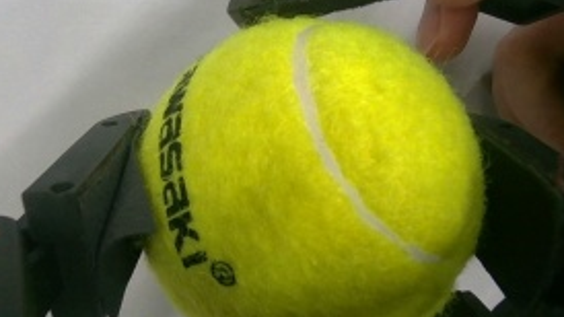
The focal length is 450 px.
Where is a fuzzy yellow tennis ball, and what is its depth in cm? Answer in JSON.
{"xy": [311, 190], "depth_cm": 5.6}
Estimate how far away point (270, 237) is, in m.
0.058
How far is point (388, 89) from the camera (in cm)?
6.2
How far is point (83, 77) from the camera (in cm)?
14.4
